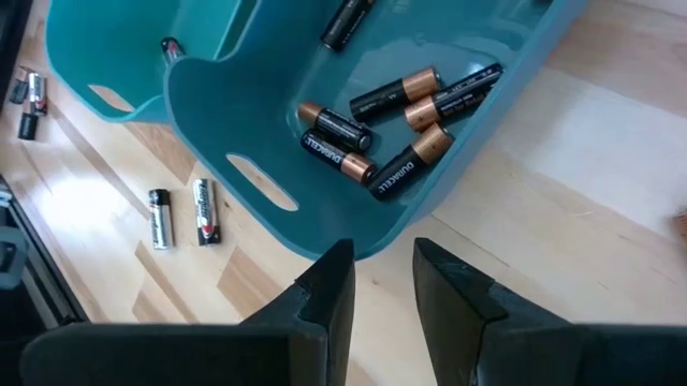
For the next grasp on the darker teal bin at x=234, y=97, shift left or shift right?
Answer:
left
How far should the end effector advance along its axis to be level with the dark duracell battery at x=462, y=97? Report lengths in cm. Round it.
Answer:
roughly 8 cm
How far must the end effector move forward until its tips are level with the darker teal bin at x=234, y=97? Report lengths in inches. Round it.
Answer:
roughly 4 in
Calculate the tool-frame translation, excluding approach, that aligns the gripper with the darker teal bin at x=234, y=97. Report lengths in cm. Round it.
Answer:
left: 7 cm, then up: 4 cm
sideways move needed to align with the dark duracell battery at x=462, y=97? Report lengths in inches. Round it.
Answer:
right: 2 in
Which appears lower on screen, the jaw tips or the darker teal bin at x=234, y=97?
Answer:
the jaw tips
